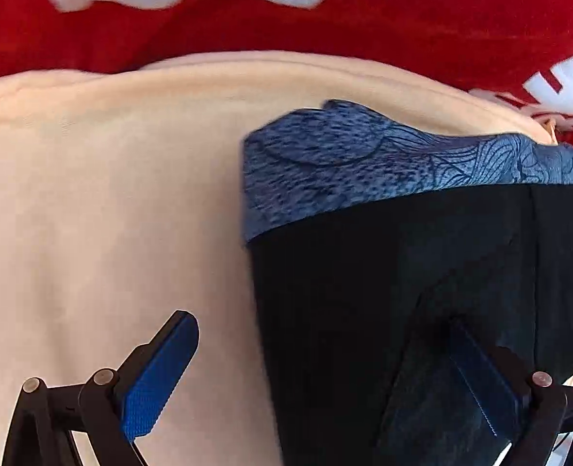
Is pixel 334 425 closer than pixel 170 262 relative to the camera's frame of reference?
Yes

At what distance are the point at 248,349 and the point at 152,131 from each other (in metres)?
0.12

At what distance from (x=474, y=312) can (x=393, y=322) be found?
40 mm

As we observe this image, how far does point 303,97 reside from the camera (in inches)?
6.27

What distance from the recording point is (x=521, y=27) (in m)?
0.12

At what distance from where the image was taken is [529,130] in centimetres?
27.3

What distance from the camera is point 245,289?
150 millimetres

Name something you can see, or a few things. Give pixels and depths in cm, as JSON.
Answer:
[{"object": "blue patterned waistband", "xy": [395, 168], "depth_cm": 9.0}, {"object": "cream cloth", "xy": [76, 211], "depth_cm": 12.9}]

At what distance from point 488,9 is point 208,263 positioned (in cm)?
21.7

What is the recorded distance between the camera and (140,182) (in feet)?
0.46

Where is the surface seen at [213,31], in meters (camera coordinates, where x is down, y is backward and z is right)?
(-0.102, -0.125, -0.040)

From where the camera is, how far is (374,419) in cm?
9.0

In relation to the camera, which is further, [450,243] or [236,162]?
[236,162]

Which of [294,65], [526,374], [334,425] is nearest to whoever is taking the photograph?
[526,374]

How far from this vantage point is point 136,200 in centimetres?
13.9

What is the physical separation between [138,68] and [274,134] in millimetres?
99

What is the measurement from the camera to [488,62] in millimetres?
163

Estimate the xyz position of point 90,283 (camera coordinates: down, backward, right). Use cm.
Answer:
(2.6, -13.0, -10.2)
